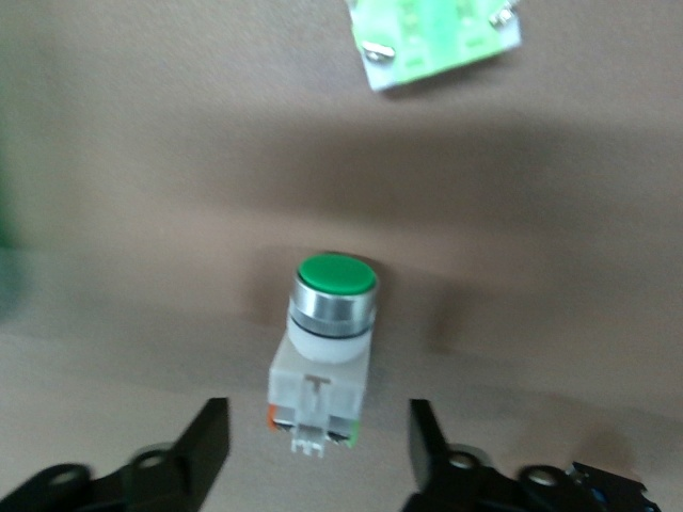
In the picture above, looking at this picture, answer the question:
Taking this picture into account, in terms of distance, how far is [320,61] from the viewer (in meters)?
0.121

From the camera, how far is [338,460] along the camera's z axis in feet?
0.629

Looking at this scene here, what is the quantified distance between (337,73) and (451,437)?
0.499 feet

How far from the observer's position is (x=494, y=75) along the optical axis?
0.118 metres

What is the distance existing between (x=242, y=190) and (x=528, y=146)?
93 mm

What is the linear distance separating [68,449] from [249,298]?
14.1cm

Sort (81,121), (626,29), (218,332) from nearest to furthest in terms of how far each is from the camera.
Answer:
(626,29) → (81,121) → (218,332)

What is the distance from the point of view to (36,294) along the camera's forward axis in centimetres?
16.8

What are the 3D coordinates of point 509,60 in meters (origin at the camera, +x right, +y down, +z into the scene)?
(0.047, -0.057, 0.116)

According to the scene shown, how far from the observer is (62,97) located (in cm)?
13.4

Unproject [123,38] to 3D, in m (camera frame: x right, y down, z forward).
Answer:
(-0.067, -0.067, 0.124)

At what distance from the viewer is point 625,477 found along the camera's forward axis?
0.583 ft

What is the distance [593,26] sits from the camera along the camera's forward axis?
0.111 meters

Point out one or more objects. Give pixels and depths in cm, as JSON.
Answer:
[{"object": "white-silver green button", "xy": [326, 341], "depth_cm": 12.8}]

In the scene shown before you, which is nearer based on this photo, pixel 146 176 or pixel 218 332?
pixel 146 176

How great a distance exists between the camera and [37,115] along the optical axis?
137mm

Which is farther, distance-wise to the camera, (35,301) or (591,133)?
(35,301)

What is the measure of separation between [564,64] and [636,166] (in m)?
0.039
